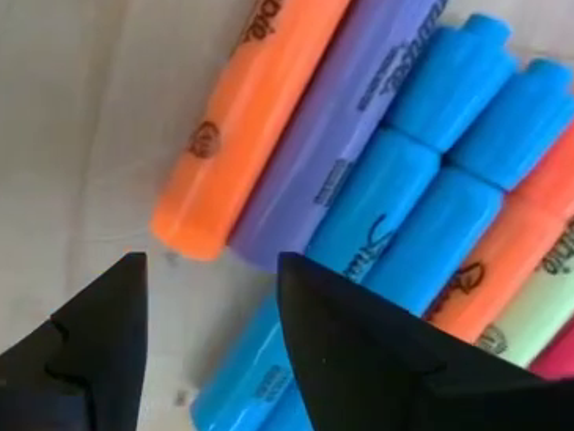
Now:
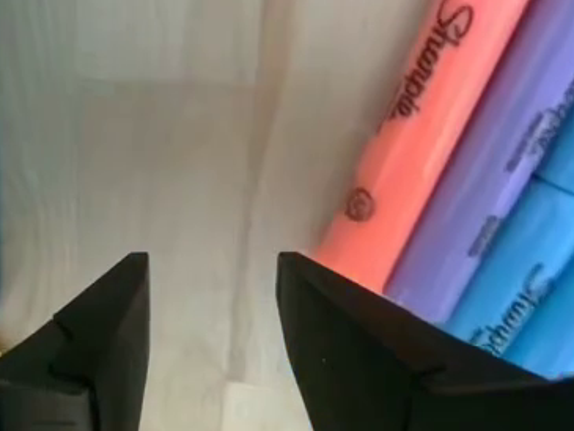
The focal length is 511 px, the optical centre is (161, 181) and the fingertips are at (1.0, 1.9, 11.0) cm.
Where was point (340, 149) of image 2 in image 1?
[188, 77]
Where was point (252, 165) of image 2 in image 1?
[93, 93]
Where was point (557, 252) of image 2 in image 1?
[400, 202]
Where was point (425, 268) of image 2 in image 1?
[271, 214]
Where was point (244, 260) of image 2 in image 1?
[82, 198]
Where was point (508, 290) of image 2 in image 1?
[353, 242]
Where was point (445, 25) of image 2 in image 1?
out of view
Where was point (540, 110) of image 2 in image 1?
[394, 45]
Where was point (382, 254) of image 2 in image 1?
[229, 196]
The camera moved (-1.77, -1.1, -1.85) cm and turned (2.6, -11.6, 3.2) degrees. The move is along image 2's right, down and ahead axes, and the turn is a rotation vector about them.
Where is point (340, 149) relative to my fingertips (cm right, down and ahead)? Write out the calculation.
In image 1: (188, 77)
Lens distortion: small
With the camera's turn undone = (188, 77) rotated by (-2.6, 11.6, -3.2) degrees = (288, 94)
Shift in y = 94 - 149 = -55 px
Pixels from centre = 94 - 181 = -87 px
Depth = (focal length × move down - pixels from centre × move ahead) / shift = (511 × (-1.1) - (-87) × (-1.85)) / (-55) = (-562.1 - 160.95) / (-55) = -723.05 / (-55) = 13.1 cm
Right of the camera = (x - centre x) × depth / focal length = (340 - 161) × 13.1 / 511 = 4.6 cm
Down from the camera = (y - centre y) × depth / focal length = (149 - 181) × 13.1 / 511 = -0.8 cm
From the fingertips = (right, down, depth) - fingertips = (4.6, -0.8, 13.1) - (1.0, 1.9, 11.0) = (3.6, -2.7, 2.1) cm
Between the fingers? no
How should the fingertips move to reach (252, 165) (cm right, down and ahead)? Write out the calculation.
In image 1: (93, 93)
Lens distortion: small
With the camera's turn undone = (93, 93) rotated by (-2.6, 11.6, -3.2) degrees = (193, 118)
Shift in x = 193 - 252 = -59 px
Pixels from centre = 193 - 161 = 32 px
Depth = (focal length × move right - pixels from centre × move ahead) / shift = (511 × (-1.77) - 32 × (-1.85)) / (-59) = (-904.47 - (-59.2)) / (-59) = -845.27 / (-59) = 14.3 cm
Right of the camera = (x - centre x) × depth / focal length = (252 - 161) × 14.3 / 511 = 2.5 cm
Down from the camera = (y - centre y) × depth / focal length = (165 - 181) × 14.3 / 511 = -0.4 cm
From the fingertips = (right, down, depth) - fingertips = (2.5, -0.4, 14.3) - (1.0, 1.9, 11.0) = (1.5, -2.3, 3.3) cm
Between the fingers? no
